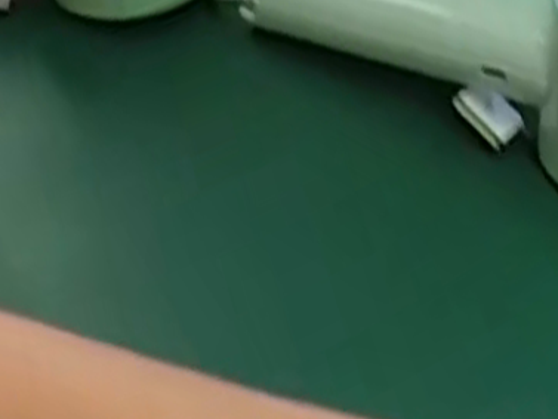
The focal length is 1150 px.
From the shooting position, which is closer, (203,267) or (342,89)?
(342,89)

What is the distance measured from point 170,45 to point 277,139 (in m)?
0.051

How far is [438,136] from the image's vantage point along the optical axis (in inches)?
15.62

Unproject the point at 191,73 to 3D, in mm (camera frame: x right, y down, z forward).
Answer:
(-31, -48, 409)

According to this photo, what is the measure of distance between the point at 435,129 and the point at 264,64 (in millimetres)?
64

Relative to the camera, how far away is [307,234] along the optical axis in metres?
0.438

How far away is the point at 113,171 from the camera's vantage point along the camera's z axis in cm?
41.4

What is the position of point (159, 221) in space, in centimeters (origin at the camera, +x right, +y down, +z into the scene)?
(-4.5, 0.4, 43.7)

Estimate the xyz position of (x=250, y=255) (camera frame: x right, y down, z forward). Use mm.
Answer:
(-11, 18, 447)

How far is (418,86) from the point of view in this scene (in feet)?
1.282

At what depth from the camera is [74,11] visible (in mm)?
393

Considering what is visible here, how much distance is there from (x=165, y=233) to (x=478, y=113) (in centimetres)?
13.6

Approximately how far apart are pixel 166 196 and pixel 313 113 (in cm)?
6.2

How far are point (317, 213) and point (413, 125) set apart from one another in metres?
0.055

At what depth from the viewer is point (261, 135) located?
416 mm

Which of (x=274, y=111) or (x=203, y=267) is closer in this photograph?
(x=274, y=111)

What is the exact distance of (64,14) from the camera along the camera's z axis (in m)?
0.391

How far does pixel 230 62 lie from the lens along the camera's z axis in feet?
1.327

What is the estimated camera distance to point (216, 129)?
411 millimetres
